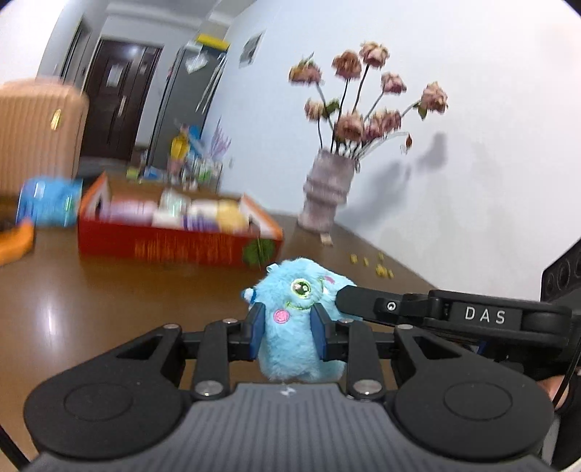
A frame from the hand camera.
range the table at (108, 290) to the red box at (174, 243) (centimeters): 12
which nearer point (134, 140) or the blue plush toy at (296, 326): blue plush toy at (296, 326)
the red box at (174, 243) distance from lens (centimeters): 36
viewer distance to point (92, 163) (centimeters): 339
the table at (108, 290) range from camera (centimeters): 28
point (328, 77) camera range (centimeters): 112
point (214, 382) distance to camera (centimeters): 6
